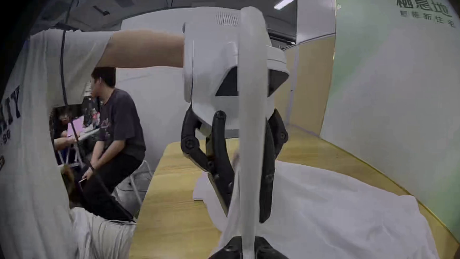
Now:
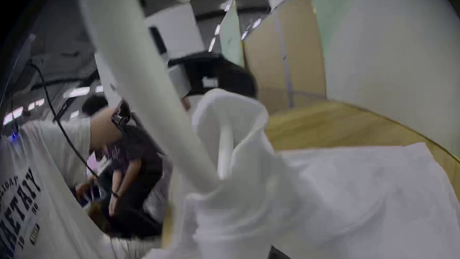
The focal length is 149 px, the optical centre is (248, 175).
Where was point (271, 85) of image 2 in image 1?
hidden
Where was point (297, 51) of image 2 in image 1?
[306, 88]
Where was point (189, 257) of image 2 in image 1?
[164, 248]
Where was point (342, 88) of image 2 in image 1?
[337, 132]
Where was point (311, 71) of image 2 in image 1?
[312, 109]
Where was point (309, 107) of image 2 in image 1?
[302, 141]
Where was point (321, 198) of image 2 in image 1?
[306, 219]
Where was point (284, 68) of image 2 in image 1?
[288, 100]
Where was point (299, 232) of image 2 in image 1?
[283, 244]
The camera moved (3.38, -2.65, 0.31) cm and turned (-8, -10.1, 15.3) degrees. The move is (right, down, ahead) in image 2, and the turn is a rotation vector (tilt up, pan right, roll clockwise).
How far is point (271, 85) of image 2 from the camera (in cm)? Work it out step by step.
In image 1: hidden, so can't triangulate
Estimated depth ≈ 121.1 cm
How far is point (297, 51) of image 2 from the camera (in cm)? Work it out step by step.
In image 1: (306, 88)
Lens distortion: too large to triangulate
Estimated depth ≈ 68.2 cm
